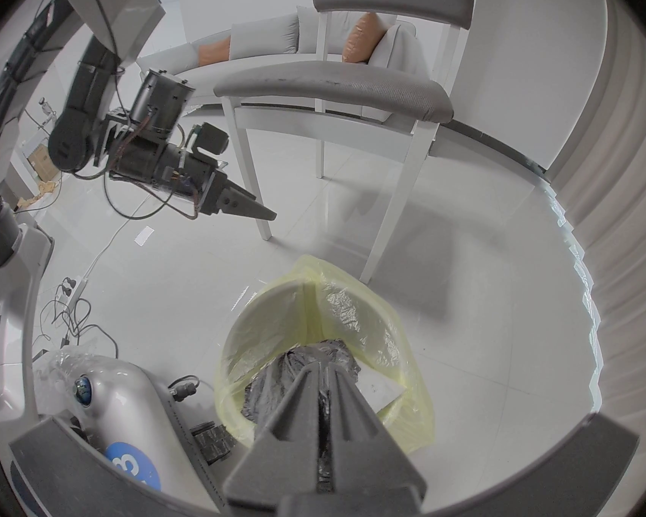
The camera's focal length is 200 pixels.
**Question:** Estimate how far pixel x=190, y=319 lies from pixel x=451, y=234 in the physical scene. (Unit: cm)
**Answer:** Approx. 89.0cm.

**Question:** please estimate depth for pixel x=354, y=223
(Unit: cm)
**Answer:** Approx. 65.3cm.

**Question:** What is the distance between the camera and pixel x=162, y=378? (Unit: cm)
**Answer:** Approx. 36.8cm.

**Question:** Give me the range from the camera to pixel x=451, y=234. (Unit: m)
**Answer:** Approx. 0.641m.

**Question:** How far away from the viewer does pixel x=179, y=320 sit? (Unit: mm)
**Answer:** Approx. 456mm.

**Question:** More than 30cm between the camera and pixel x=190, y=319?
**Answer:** Yep.

